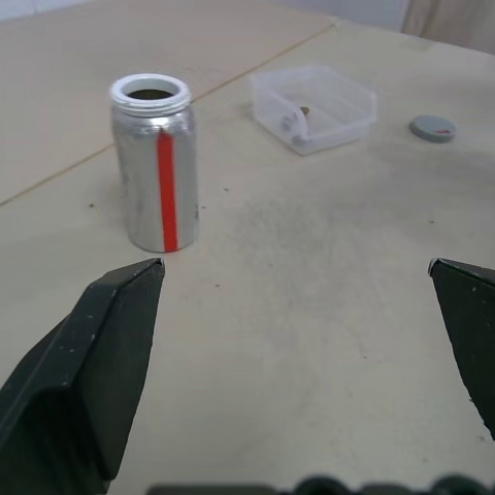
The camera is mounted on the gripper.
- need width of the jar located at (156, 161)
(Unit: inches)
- 1.8 inches or so.
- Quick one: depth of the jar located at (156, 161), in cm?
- Its depth is about 24.3 centimetres.
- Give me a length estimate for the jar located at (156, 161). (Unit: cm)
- around 11.6 centimetres
